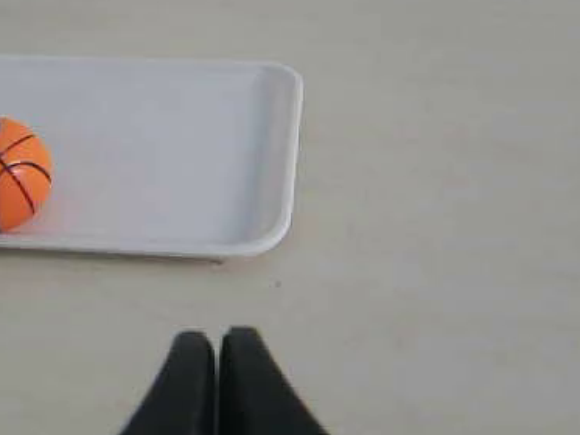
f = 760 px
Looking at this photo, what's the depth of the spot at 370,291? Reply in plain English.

The camera is separated from the spot at 370,291 by 37.2cm.

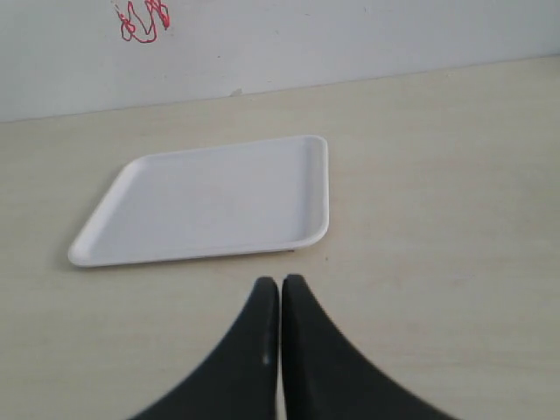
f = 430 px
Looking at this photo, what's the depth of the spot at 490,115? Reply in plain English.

The camera is separated from the spot at 490,115 by 51.1cm.

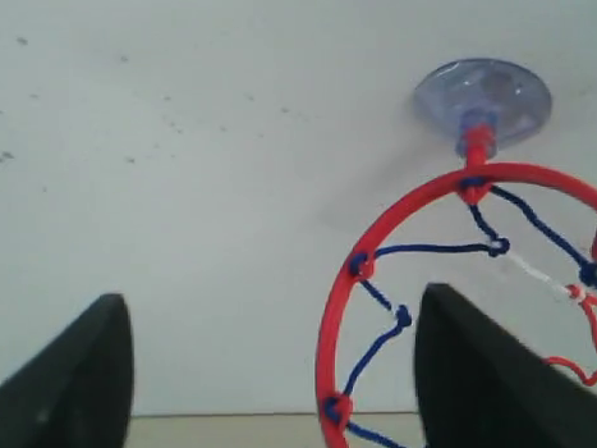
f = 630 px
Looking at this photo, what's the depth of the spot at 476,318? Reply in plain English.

The camera is separated from the spot at 476,318 by 10.8cm.

